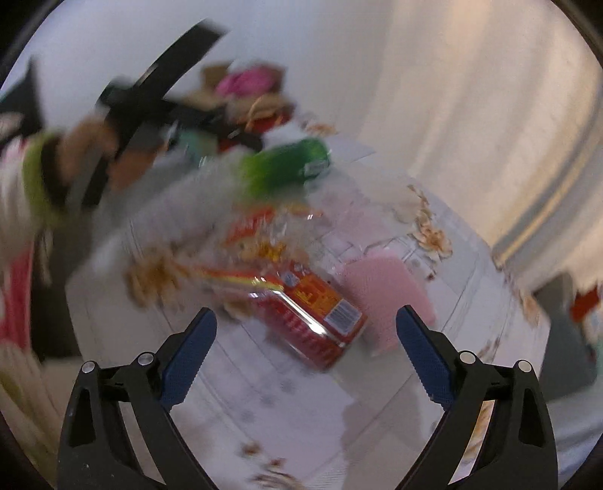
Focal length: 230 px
> What is the distance between the camera and the point at x=167, y=102?
(1) 0.237 meters
(2) 0.120 meters
(2)
> What is the distance between the camera and the point at x=365, y=115?
(1) 0.213 meters
(2) 0.978 meters
(3) 0.456 meters
(2)
> What is the distance between the camera and the point at x=463, y=318?
(1) 0.254 meters
(2) 0.119 meters
(1)
> What is the distance between the camera and the point at x=147, y=116?
(1) 0.116 meters
(2) 0.219 meters
(3) 0.062 meters
(1)
> What is the distance between the camera and the point at x=352, y=100?
(1) 0.650 meters
(2) 0.976 meters
(2)
> What is the distance between the camera and the point at x=293, y=399?
(1) 0.396 meters
(2) 0.853 meters
(3) 0.184 meters
(3)
> How far from the camera would you say the point at x=331, y=254 is?
(1) 0.722 meters
(2) 0.286 meters
(3) 0.454 meters
(4) 1.146 meters
(2)
